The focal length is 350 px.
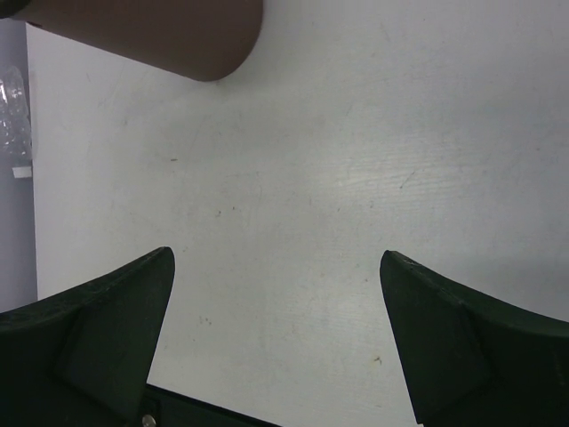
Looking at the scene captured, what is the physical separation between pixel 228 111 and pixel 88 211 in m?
0.34

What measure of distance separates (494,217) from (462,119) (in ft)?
0.31

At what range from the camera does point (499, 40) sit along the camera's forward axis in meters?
0.31

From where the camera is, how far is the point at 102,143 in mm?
585

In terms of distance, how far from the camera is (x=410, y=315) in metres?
0.11

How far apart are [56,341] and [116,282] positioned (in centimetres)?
3.0

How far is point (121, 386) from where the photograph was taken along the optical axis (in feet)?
0.33

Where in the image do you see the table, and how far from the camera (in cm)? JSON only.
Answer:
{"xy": [311, 178], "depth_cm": 40.2}

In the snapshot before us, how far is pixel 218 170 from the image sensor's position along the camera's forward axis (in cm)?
46.7

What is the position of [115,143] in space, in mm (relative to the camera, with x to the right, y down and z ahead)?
(-274, -112, 570)

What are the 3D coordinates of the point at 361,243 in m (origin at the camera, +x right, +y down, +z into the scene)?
(0.084, 0.033, 0.375)

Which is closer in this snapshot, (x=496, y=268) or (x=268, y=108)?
(x=496, y=268)

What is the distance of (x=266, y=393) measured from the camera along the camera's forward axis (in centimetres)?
44.0

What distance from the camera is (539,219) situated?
0.980ft

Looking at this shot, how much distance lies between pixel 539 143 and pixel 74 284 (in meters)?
0.72

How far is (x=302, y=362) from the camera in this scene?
414 millimetres

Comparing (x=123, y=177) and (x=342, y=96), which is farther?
(x=123, y=177)

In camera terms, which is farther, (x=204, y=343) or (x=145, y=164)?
(x=145, y=164)
